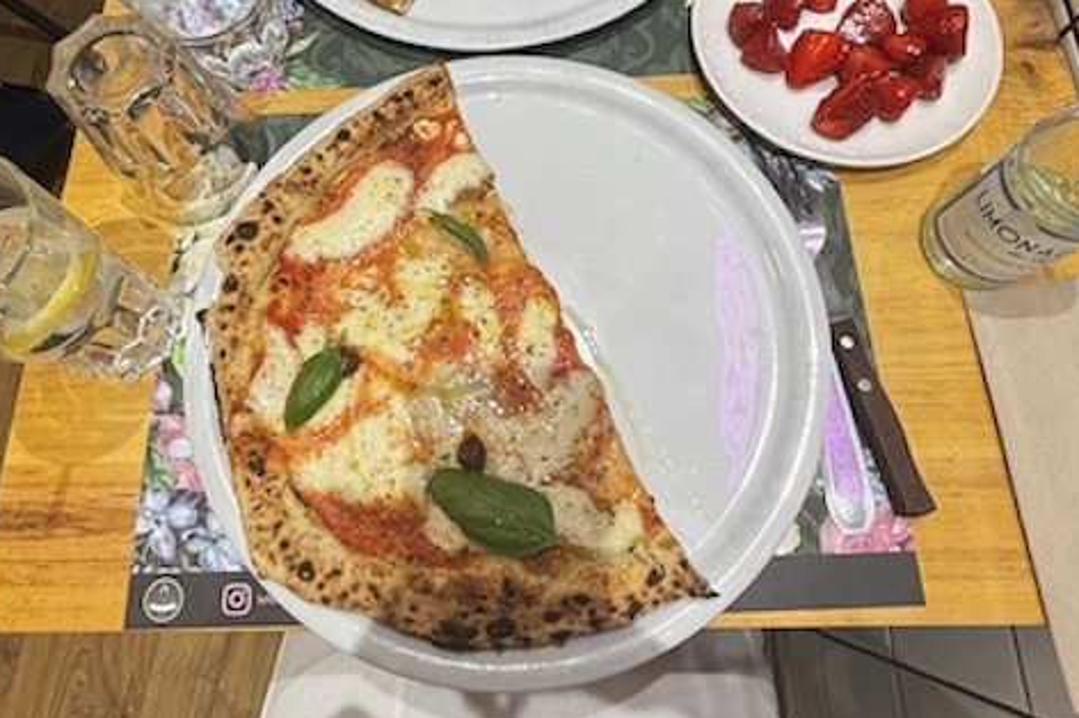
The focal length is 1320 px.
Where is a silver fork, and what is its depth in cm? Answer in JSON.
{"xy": [837, 412], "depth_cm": 68.1}
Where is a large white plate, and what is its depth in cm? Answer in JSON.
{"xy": [643, 328], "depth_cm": 70.0}
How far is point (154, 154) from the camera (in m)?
0.740
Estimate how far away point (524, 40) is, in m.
0.766
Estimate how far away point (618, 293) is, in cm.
70.9
